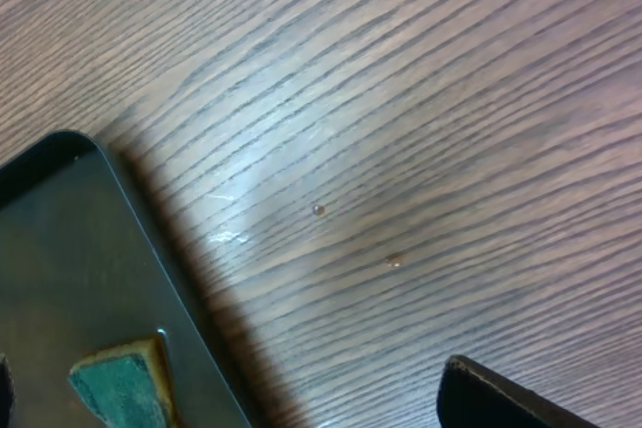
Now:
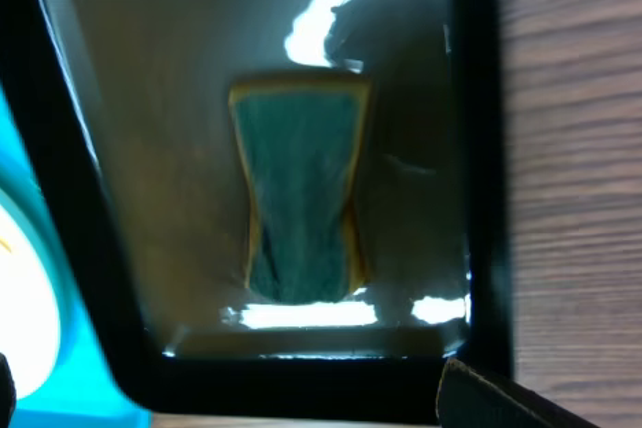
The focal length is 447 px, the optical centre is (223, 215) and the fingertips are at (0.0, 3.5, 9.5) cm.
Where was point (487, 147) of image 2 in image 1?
[230, 362]
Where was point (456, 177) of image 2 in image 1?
[224, 385]
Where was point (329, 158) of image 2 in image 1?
[140, 394]
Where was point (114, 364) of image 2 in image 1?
out of view
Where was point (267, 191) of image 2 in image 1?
[112, 426]
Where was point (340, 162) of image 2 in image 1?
[149, 394]
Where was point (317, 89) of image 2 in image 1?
[112, 358]
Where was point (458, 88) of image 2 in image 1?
[201, 330]
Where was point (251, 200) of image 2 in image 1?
out of view
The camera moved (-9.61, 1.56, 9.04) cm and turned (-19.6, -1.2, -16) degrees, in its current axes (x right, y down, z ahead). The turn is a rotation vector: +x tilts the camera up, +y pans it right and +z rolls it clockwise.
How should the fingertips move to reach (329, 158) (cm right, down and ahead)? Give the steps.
Match in image 1: (140, 394)
Lens distortion: small
With the camera's turn undone = (140, 394) rotated by (19.6, 1.2, 16) degrees = (132, 208)
Shift in x = 132 - 329 = -197 px
Pixels from centre = 132 - 223 = -91 px
Depth = (focal length * move right - pixels from centre * move ahead) / shift = (447 * (-9.61) - (-91) * 9.04) / (-197) = (-4295.67 - (-822.64)) / (-197) = -3473.03 / (-197) = 17.6 cm
Right of the camera = (x - centre x) * depth / focal length = (329 - 223) * 17.6 / 447 = 4.2 cm
Down from the camera = (y - centre y) * depth / focal length = (158 - 215) * 17.6 / 447 = -2.2 cm
Offset = (right, down, depth) - fingertips = (4.2, -2.2, 17.6) - (0.0, 3.5, 9.5) = (4.2, -5.7, 8.1) cm
Between the fingers? no
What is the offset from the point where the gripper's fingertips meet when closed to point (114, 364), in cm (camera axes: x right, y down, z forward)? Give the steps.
Match in image 1: out of view, so can't triangulate
Estimated depth: about 25.6 cm
Right of the camera = (x - centre x) * depth / focal length = (114 - 223) * 25.6 / 447 = -6.2 cm
Down from the camera = (y - centre y) * depth / focal length = (364 - 215) * 25.6 / 447 = 8.5 cm
Offset = (right, down, depth) - fingertips = (-6.2, 8.5, 25.6) - (0.0, 3.5, 9.5) = (-6.2, 5.0, 16.1) cm
Between the fingers? no
